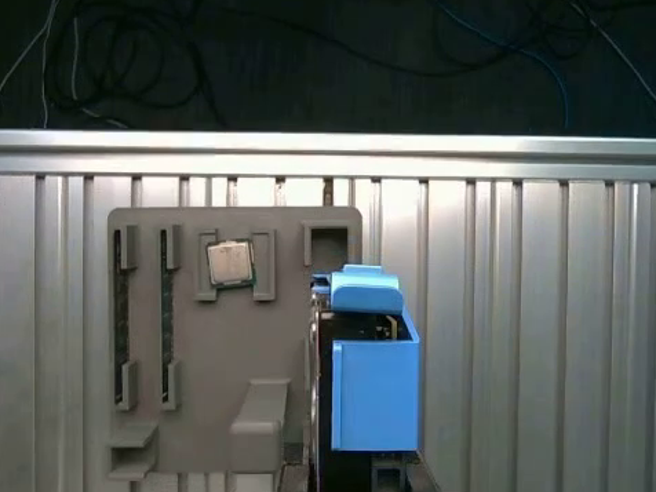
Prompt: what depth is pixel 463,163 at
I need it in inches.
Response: 18.1 inches

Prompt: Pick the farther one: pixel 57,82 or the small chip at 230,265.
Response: Pixel 57,82

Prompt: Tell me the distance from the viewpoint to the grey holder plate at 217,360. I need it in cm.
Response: 44.5 centimeters

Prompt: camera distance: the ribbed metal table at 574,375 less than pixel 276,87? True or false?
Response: True

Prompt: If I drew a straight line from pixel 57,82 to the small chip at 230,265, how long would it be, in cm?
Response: 111.0 centimeters

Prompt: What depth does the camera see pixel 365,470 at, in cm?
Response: 12.5 centimeters

